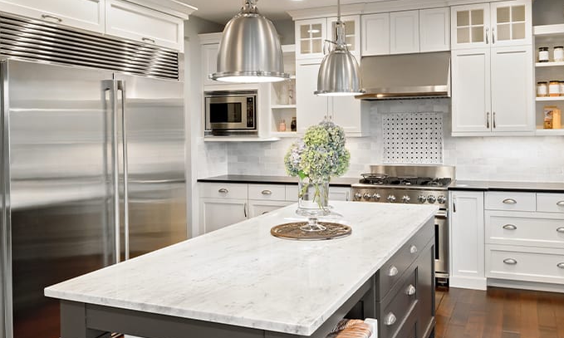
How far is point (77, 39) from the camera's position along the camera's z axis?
3573mm

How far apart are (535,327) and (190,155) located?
379cm

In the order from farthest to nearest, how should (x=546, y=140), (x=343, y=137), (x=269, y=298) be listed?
(x=546, y=140) > (x=343, y=137) > (x=269, y=298)

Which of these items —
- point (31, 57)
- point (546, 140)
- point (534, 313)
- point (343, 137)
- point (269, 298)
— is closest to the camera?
point (269, 298)

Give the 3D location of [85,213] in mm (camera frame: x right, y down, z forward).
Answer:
(-1269, 291, 3580)

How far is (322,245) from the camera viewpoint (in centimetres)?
249

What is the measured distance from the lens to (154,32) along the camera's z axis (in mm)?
4301

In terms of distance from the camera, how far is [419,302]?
124 inches

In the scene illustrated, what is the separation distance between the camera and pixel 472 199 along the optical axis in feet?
15.5

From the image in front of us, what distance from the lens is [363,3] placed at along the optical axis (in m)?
5.29

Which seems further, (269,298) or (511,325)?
(511,325)

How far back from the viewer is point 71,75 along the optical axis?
3.45 metres

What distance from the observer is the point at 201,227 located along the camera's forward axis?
5.98 metres

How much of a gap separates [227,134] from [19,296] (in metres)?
3.15

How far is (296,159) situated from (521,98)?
3069 mm

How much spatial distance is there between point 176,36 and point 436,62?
2380mm

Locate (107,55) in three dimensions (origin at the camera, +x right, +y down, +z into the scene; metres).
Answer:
(-1.20, -0.78, 3.82)

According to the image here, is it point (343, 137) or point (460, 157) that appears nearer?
point (343, 137)

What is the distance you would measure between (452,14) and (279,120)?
7.05 ft

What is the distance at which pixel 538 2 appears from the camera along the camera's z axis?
16.5 ft

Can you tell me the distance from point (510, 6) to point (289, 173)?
331 centimetres

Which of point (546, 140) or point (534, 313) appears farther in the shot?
point (546, 140)

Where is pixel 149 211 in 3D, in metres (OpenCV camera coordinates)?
(-0.99, 0.32, 4.12)
